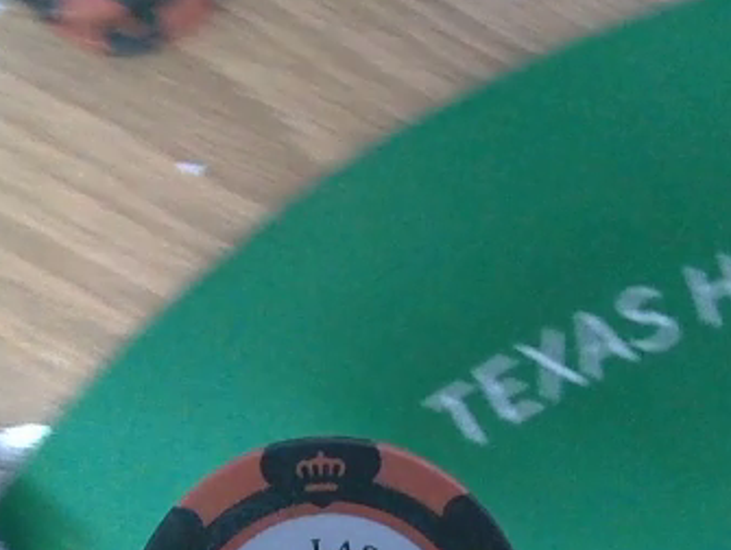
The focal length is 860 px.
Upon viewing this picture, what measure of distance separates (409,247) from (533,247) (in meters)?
0.021

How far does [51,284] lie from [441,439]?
0.074m

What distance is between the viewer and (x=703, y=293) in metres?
0.148

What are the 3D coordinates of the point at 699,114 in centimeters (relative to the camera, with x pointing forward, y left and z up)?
(14.9, -5.6, 2.7)

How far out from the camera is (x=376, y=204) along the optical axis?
0.486 feet

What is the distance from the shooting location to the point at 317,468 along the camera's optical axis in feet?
0.265

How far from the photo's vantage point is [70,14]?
0.138 metres

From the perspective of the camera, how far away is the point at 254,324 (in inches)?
5.80

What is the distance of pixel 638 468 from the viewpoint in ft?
0.481

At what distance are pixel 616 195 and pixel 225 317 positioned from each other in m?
0.070

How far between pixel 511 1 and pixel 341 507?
0.336 ft

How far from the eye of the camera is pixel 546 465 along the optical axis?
14.7 cm

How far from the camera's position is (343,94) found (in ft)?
0.494

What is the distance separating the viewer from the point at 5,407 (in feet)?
0.487

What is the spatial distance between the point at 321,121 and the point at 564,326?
0.054m

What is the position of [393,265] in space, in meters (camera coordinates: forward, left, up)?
(0.148, -0.005, 0.001)

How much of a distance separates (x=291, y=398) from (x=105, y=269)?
0.040m

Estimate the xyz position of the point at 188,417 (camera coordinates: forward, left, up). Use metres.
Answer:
(0.147, 0.031, -0.025)
